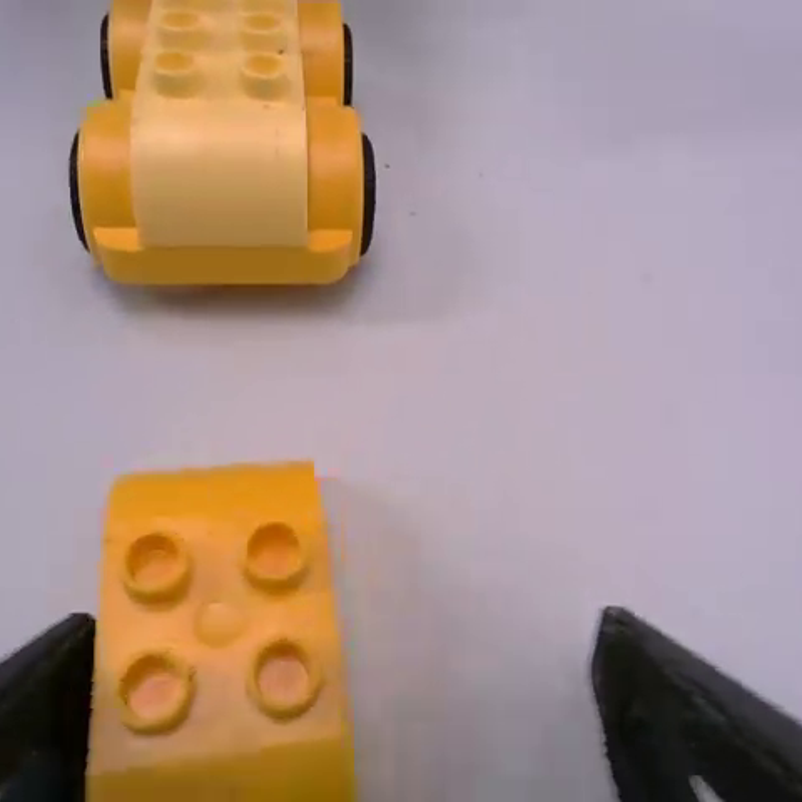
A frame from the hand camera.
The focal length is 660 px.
If this photo were rotated 90 degrees clockwise, would the yellow block near (x=219, y=700) end up above or below the black wheel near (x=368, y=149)?
[A] above
[B] below
[A] above
Suppose the yellow block near (x=219, y=700) leans over sideways onto the black wheel. Which side of the yellow block near (x=219, y=700) should be propped, left or right, camera's view?
[A] left
[B] right
[B] right
If a point cloud filter discards everything nearer than a cutoff distance, which of the yellow block near (x=219, y=700) or the black wheel could survive while the other is cut?
[A] the yellow block
[B] the black wheel
[B] the black wheel
In a top-to-bottom list of what's in the photo, would the black wheel be placed ahead of the yellow block near (x=219, y=700)?
[A] no
[B] yes
[B] yes
In a depth map coloured red for near and blue for far, would the yellow block near (x=219, y=700) be redder than the black wheel?
[A] yes
[B] no
[A] yes
If this photo were rotated 180 degrees, which would then sit nearer the bottom edge, the yellow block near (x=219, y=700) or the black wheel?
[A] the yellow block
[B] the black wheel
[B] the black wheel
